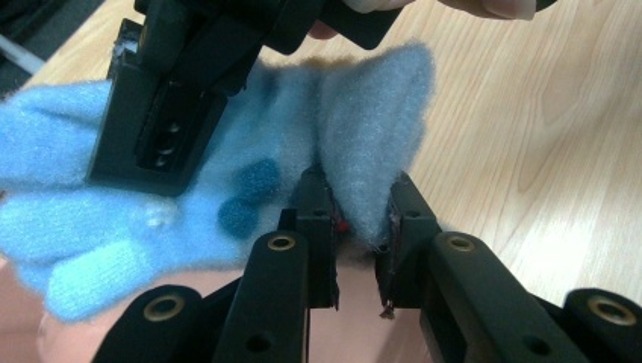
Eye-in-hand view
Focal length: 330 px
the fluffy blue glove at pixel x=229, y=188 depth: 10.6cm
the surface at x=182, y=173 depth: 9.4cm
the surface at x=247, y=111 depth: 10.4cm
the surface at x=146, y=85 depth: 7.3cm
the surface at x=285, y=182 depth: 10.1cm
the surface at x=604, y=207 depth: 21.0cm
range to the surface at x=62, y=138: 8.2cm
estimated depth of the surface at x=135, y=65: 7.1cm
